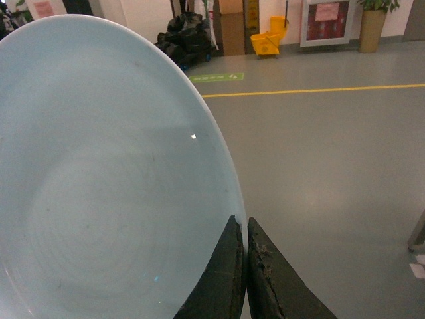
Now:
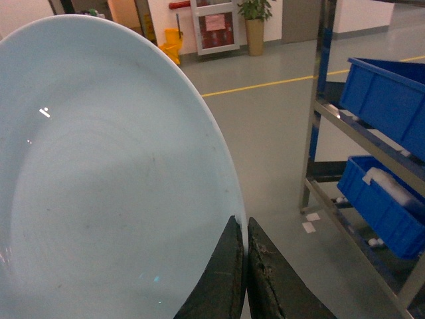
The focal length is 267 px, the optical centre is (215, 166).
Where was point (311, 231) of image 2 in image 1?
[421, 277]
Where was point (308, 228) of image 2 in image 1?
[417, 272]
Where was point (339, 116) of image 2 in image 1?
out of view
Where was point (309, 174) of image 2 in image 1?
out of view
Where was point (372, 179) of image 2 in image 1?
out of view
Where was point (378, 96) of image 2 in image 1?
out of view
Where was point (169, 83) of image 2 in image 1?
moved
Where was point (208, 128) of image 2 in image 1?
moved
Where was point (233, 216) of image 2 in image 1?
on the gripper
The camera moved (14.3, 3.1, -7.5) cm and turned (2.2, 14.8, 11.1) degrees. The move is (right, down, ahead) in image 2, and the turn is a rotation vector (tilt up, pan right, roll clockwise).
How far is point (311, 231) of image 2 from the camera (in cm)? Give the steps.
Match in image 1: (421, 277)
Lens distortion: small
Corrected for the turn = (421, 277) rotated by (-2.2, -14.8, -11.1) degrees = (345, 241)
Shift in x = 345 − 311 = 34 px
Pixels from centre = 345 − 215 = 130 px
Depth = (focal length × move right − pixels from centre × move ahead) / shift = (267 × 14.3 − 130 × (-7.5)) / 34 = (3818.1 − (-975)) / 34 = 4793.1 / 34 = 141.0 cm
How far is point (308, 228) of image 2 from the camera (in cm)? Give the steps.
Match in image 1: (417, 272)
Lens distortion: small
Corrected for the turn = (417, 272) rotated by (-2.2, -14.8, -11.1) degrees = (341, 238)
Shift in x = 341 − 308 = 33 px
Pixels from centre = 341 − 215 = 126 px
Depth = (focal length × move right − pixels from centre × move ahead) / shift = (267 × 14.3 − 126 × (-7.5)) / 33 = (3818.1 − (-945)) / 33 = 4763.1 / 33 = 144.3 cm
